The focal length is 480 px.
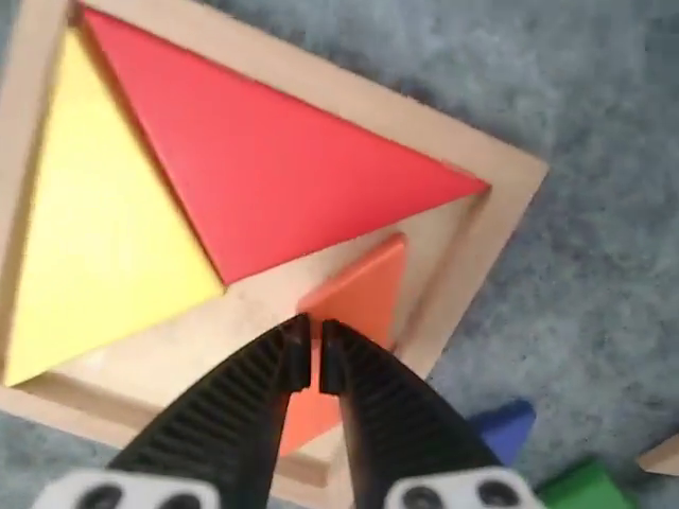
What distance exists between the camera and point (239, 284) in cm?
13.3

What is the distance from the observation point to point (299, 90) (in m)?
0.109

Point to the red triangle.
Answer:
(271, 175)

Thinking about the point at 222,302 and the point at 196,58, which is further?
the point at 222,302

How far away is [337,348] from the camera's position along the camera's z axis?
11.2 cm

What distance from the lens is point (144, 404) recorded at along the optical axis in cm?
14.6

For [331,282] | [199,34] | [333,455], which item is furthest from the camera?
[333,455]

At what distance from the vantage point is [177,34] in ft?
0.346

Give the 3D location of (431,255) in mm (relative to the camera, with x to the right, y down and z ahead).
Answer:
(26, 2, 129)

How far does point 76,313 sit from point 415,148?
3.83 inches

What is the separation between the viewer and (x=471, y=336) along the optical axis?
14.1cm

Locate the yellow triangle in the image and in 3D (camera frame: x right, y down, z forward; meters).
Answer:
(101, 227), at (-0.057, -0.005, 0.120)

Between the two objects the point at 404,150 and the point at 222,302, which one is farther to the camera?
the point at 222,302

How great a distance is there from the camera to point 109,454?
0.513 ft

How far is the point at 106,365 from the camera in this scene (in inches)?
5.59

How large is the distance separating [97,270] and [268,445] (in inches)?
2.58

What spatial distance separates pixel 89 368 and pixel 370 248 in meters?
0.090

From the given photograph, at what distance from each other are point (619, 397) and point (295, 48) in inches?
5.37

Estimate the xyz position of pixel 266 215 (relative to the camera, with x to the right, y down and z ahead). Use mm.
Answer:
(-16, -8, 117)
